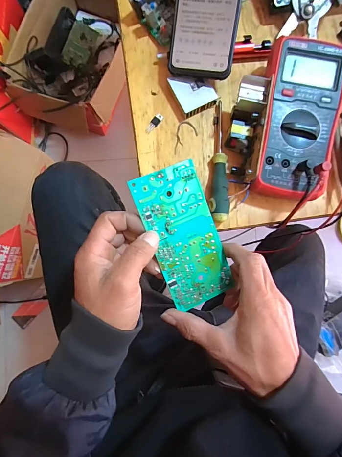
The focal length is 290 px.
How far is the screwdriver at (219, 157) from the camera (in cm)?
36.3
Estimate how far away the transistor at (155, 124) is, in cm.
37.8
